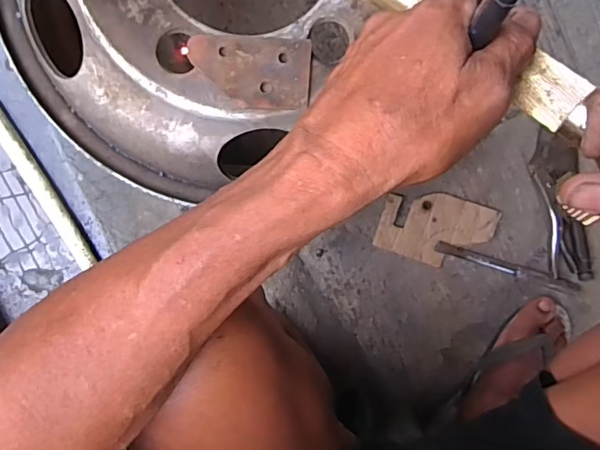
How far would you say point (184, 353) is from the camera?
0.225 m

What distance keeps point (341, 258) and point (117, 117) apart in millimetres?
350

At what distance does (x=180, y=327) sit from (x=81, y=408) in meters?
0.055

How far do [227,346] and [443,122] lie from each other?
6.04 inches

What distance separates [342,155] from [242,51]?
0.730 feet

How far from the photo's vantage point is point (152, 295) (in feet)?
0.696

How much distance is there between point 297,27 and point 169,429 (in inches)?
12.18

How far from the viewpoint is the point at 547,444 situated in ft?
1.394

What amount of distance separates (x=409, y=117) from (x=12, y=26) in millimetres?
377

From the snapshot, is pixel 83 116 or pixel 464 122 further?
pixel 83 116

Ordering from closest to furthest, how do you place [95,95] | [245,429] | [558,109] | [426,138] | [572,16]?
[426,138], [558,109], [245,429], [95,95], [572,16]

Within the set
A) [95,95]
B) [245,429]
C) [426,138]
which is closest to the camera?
[426,138]

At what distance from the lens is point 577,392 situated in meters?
0.424

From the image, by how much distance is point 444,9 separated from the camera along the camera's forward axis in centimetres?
22.8

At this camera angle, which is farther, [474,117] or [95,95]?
[95,95]

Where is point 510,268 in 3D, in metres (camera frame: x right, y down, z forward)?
(0.274, 0.057, 0.674)

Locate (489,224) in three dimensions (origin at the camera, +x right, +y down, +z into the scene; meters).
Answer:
(0.243, -0.001, 0.662)

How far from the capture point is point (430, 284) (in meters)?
0.679

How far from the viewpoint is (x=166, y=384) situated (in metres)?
0.229

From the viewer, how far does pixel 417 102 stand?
0.693ft

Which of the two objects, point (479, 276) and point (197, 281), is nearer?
point (197, 281)

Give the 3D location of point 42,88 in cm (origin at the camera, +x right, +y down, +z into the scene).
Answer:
(-22.3, -11.8, 42.1)

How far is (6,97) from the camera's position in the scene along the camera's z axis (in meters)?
0.580
